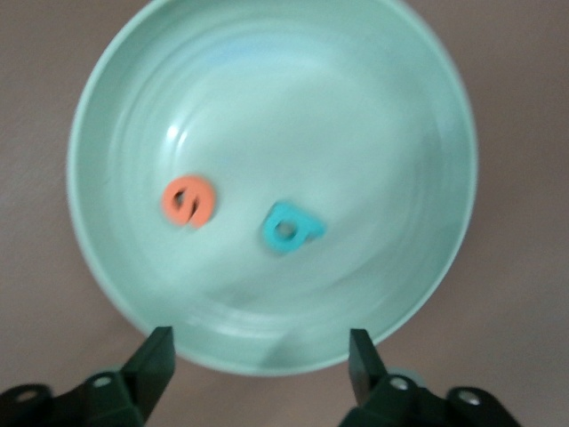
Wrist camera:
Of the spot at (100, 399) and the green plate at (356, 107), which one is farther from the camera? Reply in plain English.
That's the green plate at (356, 107).
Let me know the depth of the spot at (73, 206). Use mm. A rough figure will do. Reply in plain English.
Depth: 150 millimeters.
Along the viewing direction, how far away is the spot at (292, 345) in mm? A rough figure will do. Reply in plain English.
Depth: 196 millimeters.
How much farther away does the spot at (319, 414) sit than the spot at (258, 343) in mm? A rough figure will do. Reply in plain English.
Around 35 millimeters deeper.
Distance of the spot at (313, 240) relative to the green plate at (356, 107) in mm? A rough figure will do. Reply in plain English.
They're about 77 millimeters apart.
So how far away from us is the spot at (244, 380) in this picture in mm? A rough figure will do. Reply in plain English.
The depth is 214 millimeters.
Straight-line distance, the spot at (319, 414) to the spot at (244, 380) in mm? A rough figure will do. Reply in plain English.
59 millimeters
